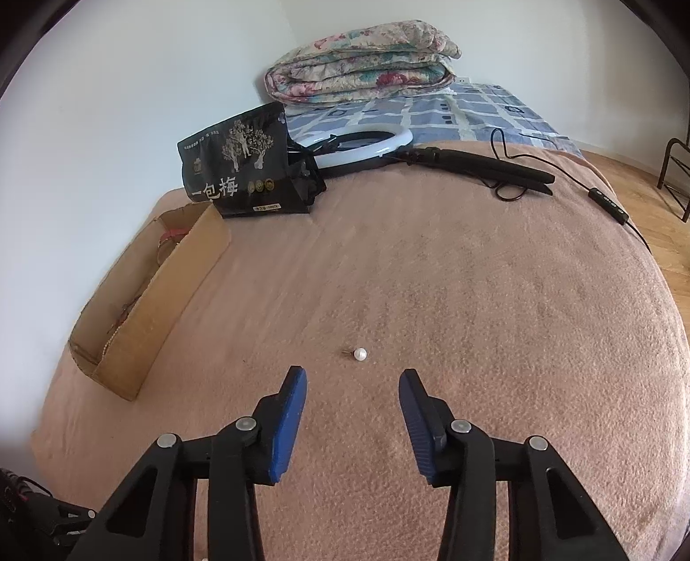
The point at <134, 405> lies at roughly 8in from the camera.
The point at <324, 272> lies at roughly 10in from the camera.
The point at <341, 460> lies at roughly 6in from the camera.
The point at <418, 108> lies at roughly 26in from the camera.
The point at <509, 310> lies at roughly 7in from the camera.
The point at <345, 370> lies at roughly 7in from the camera.
